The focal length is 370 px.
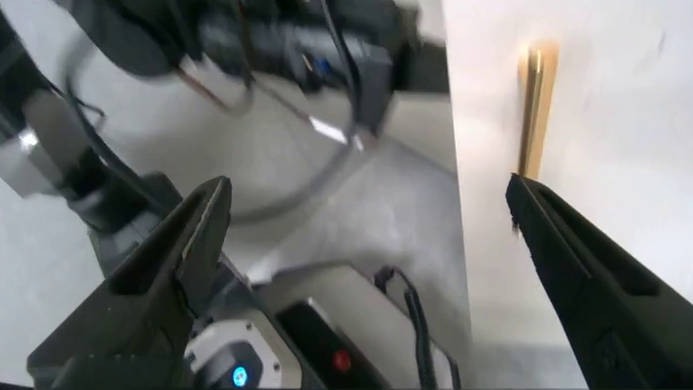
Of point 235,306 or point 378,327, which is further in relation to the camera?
point 378,327

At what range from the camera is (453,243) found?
34.80 inches

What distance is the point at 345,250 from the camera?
99.0cm

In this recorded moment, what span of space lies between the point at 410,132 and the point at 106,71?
0.641 meters

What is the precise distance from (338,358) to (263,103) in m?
0.570

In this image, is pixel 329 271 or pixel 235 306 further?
pixel 329 271

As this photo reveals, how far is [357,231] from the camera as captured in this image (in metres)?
1.002

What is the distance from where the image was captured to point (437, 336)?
807 millimetres

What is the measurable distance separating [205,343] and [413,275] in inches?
20.59

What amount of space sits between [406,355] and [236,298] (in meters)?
0.411

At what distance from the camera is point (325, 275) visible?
2.702ft

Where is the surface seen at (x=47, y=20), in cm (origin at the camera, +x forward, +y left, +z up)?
(59.4, 48.2, 28.1)

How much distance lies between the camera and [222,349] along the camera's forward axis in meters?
0.505

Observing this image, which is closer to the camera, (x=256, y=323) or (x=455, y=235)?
(x=256, y=323)

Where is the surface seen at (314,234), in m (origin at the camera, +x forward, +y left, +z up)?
(1.055, 0.093, -0.112)

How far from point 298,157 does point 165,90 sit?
35.4 cm

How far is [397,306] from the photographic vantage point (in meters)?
0.821

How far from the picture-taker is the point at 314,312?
31.00 inches

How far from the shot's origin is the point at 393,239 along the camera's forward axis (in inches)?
37.43

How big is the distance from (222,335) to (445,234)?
0.579m

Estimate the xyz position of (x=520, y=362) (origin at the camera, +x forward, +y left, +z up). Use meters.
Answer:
(0.718, -0.335, -0.323)
